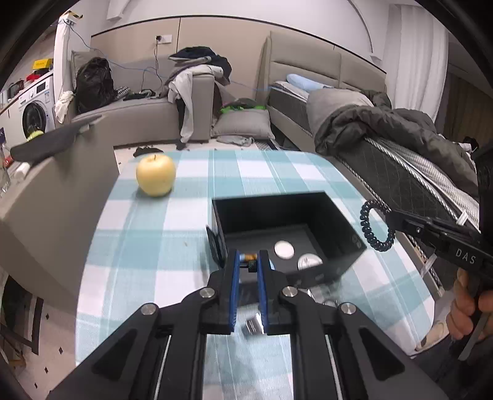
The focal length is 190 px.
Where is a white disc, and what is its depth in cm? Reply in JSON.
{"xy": [285, 250], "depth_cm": 27.0}
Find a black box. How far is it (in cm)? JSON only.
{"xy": [308, 221], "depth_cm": 31.5}
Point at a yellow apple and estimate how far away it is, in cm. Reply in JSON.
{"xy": [156, 170], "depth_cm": 28.5}
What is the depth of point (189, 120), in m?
1.109
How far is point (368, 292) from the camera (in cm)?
22.7
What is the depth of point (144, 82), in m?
1.222
